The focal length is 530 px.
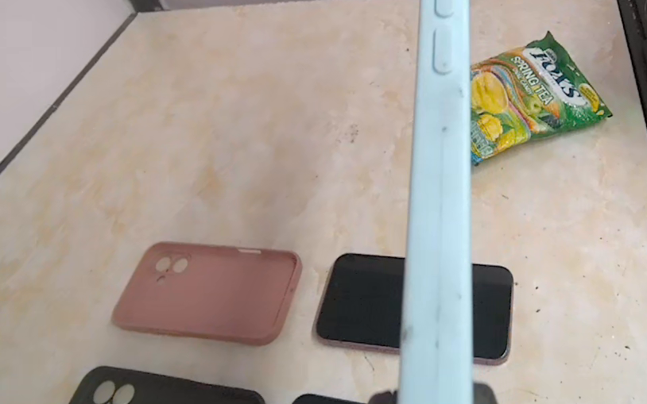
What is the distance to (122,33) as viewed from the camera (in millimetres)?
832

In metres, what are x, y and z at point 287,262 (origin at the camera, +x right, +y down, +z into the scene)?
(-0.025, 0.045, 0.483)

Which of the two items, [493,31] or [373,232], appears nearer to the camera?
[373,232]

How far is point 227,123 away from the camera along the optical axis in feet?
2.063

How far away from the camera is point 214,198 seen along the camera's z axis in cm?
56.0

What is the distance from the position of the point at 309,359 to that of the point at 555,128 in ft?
0.920

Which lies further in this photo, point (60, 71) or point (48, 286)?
point (60, 71)

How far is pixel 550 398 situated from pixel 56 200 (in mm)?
521

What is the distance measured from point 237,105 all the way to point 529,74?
0.337 metres

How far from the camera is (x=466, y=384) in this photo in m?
0.074

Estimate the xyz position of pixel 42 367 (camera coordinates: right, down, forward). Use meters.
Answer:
(-0.215, 0.117, 0.498)

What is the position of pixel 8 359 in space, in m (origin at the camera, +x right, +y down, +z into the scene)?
(-0.247, 0.114, 0.513)

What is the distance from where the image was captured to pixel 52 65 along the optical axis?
797 millimetres

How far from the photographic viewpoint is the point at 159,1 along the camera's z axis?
36.29 inches

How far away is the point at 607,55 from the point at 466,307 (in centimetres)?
55.1

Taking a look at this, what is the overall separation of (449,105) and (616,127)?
0.451m

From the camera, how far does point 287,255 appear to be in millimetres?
484

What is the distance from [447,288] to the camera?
0.079 m

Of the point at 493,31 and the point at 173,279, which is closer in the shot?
the point at 173,279

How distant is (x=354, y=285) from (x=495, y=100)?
21.1cm

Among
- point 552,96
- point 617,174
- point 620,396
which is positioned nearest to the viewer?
point 620,396

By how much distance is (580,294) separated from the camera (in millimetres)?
383

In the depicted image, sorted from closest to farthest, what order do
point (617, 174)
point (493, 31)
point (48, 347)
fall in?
point (617, 174) → point (48, 347) → point (493, 31)
